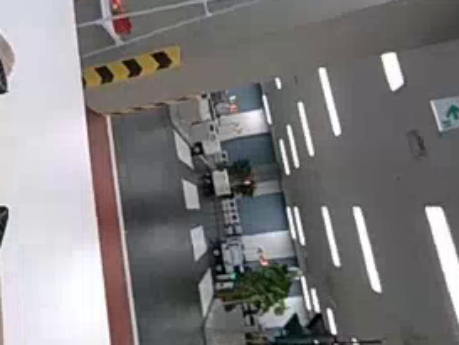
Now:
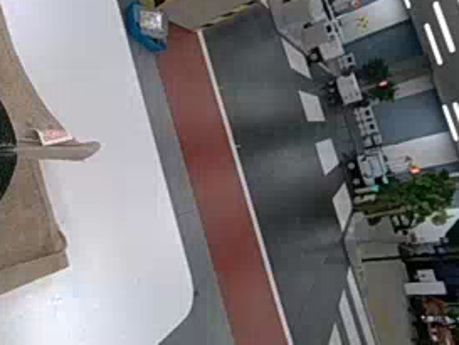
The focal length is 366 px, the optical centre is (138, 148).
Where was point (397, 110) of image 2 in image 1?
[254, 206]
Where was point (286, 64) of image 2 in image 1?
[174, 153]
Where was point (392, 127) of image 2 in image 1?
[250, 220]
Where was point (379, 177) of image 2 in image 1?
[237, 266]
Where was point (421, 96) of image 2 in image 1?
[272, 197]
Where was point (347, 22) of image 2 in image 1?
[224, 124]
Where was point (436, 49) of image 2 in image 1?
[286, 162]
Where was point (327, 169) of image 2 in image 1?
[197, 255]
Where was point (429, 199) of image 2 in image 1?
[274, 291]
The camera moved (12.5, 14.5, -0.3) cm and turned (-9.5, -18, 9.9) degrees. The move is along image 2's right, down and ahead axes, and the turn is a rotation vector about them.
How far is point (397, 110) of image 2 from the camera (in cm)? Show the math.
Same point in image 1: (254, 206)
Lens distortion: small
Without the rotation = (254, 206) rotated by (9.5, 18, -9.9) degrees = (402, 114)
Shift in x = 402 - 397 = 5 px, too small to triangulate
Estimated depth ≈ 1294.7 cm
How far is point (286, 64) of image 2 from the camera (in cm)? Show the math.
Same point in image 1: (174, 153)
Lens distortion: small
Without the rotation = (174, 153) rotated by (9.5, 18, -9.9) degrees = (294, 72)
Shift in x = 294 - 286 = 8 px, too small to triangulate
Estimated depth ≈ 607.5 cm
